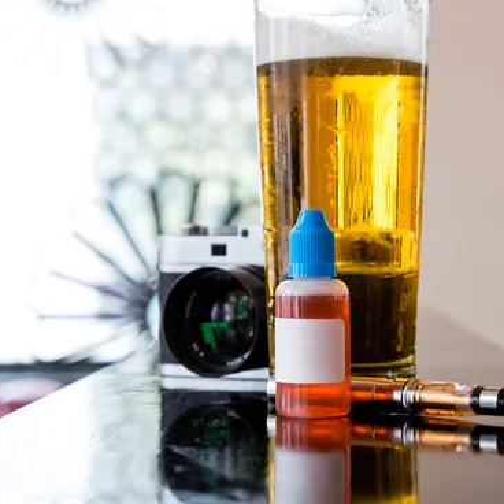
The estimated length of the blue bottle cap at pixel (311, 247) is 2.8 centimetres.
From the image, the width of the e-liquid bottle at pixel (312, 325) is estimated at 3.0 centimetres.
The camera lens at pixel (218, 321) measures 5.4 centimetres across.
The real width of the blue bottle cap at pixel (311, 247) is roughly 1.9 centimetres.
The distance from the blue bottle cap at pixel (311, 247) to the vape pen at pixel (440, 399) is 8.2 centimetres.
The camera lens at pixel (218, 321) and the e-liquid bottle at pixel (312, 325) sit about 14.6 centimetres from each other.
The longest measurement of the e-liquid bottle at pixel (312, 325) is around 8.5 centimetres.
